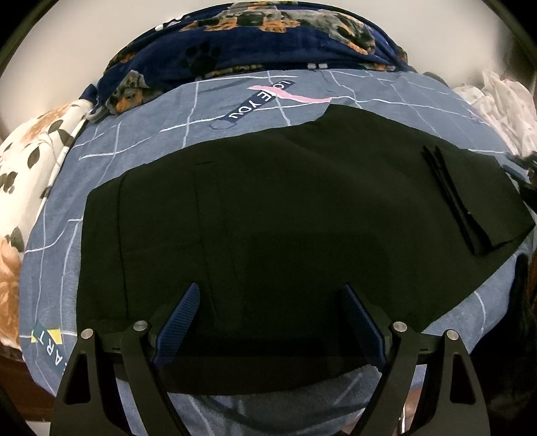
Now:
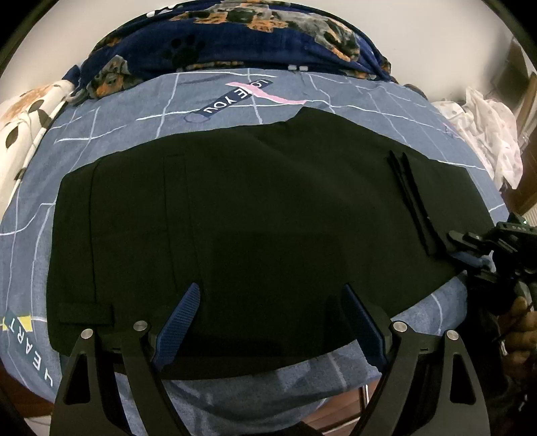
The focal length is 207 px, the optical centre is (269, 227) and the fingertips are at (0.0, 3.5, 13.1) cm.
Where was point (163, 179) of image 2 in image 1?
[195, 188]
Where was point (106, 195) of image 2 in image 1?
[135, 208]
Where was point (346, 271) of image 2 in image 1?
[393, 274]
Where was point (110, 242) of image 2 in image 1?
[142, 256]
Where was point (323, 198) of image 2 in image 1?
[364, 198]
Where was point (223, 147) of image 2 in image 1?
[255, 151]
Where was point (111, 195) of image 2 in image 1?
[141, 208]
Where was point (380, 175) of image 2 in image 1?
[418, 171]
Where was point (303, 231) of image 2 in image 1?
[347, 235]
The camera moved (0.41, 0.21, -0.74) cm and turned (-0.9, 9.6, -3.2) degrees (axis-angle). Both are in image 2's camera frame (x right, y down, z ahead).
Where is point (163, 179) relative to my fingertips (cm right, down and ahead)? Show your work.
Same point in image 1: (195, 188)
Lens distortion: too large to triangulate
Estimated depth ≈ 13.6 cm
Right of the camera ≈ -7.9 cm
Down from the camera ≈ -3.6 cm
Offset = (right, down, depth) - fingertips = (-7.9, -3.6, 13.6) - (0.0, 3.5, 13.1) = (-7.9, -7.1, 0.5) cm
Would closing now pinch that exact spot? no
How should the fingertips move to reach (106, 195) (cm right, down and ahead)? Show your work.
Same point in image 1: (135, 208)
Lens distortion: too large to triangulate
Estimated depth ≈ 12.3 cm
Right of the camera ≈ -12.8 cm
Down from the camera ≈ -2.5 cm
Offset = (right, down, depth) - fingertips = (-12.8, -2.5, 12.3) - (0.0, 3.5, 13.1) = (-12.8, -6.0, -0.8) cm
Would closing now pinch that exact spot? no
